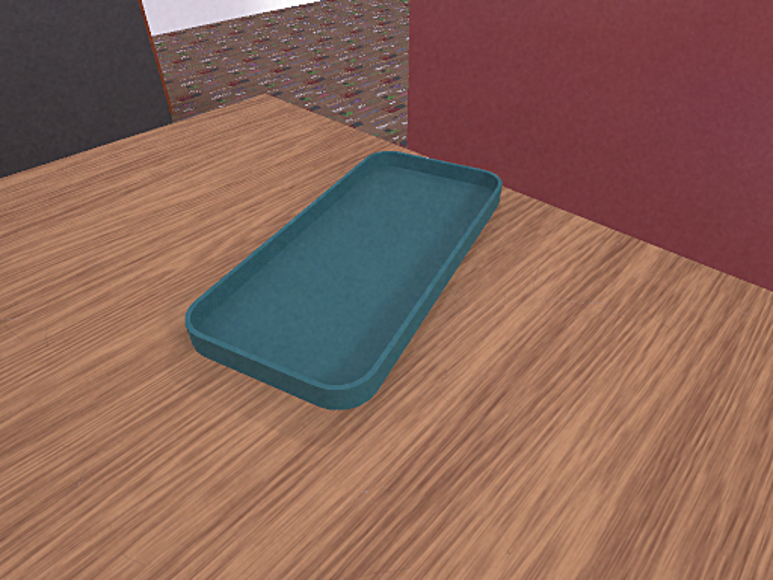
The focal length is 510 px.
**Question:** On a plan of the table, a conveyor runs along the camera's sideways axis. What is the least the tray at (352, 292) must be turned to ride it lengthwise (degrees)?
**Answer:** approx. 63 deg

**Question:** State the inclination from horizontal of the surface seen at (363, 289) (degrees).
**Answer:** approx. 0 deg

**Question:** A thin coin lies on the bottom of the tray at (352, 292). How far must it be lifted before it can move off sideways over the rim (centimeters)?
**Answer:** approx. 1.6 centimeters

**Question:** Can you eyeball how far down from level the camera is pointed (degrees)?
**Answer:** approx. 40 deg

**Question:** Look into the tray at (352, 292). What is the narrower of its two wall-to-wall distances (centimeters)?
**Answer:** approx. 13.9 centimeters

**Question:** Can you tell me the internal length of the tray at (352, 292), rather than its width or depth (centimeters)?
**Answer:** approx. 30.2 centimeters

